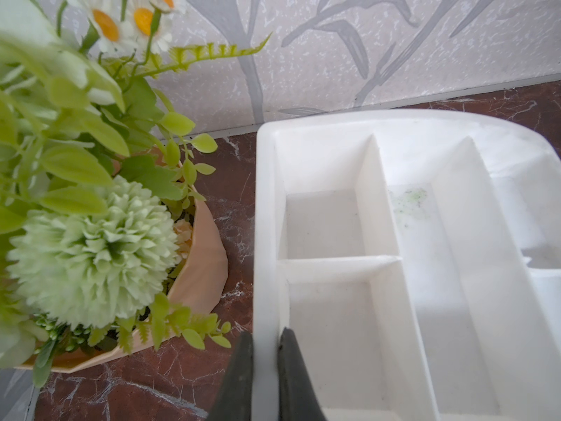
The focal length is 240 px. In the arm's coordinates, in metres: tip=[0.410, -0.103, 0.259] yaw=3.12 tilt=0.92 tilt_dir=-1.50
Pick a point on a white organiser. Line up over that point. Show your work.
White organiser: pixel (431, 239)
Going straight down, the gripper lands at: (267, 342)
Gap right in the picture ≈ 0.099 m
Gap up in the picture ≈ 0.053 m
Picture right, in the arm's axes = (cos(yaw), sin(yaw)) = (cos(3.12), sin(3.12)) = (-1.000, 0.022)
Picture up, in the arm's axes = (-sin(yaw), cos(yaw)) = (-0.022, -1.000)
Move = gap right × picture right + gap up × picture up = 0.099 × (-1.000, 0.022) + 0.053 × (-0.022, -1.000) = (-0.100, -0.051) m
New position = tip + move = (0.410, -0.103) + (-0.100, -0.051) = (0.310, -0.154) m
Length of the move = √((-0.100)² + (-0.051)²) = 0.112 m
Lined up to begin with (within 0.02 m)? 0.112 ≥ 0.02, so no
